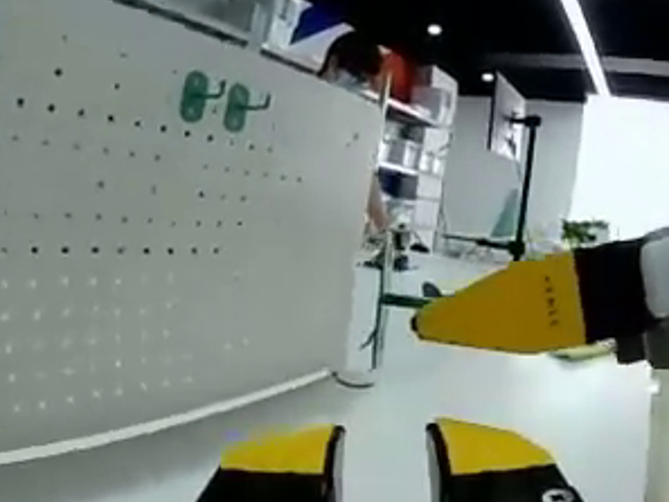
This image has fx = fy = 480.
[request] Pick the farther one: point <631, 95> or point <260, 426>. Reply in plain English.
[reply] Point <631, 95> lies farther out.
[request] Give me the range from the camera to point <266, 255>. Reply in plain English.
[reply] 20 inches or so.
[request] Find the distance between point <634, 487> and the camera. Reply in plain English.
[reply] Roughly 15 inches.
